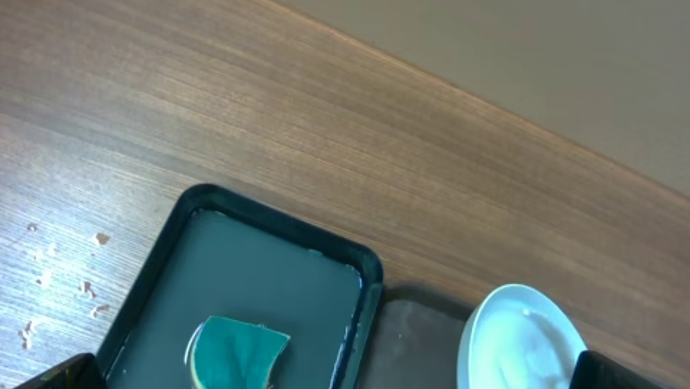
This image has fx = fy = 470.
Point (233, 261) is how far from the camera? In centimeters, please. 41.0 cm
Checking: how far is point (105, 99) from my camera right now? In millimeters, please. 449 mm
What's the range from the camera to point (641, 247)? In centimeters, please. 55.3 cm
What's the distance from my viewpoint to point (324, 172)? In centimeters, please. 47.9 cm
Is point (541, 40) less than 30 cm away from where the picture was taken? No
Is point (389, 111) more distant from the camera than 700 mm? No
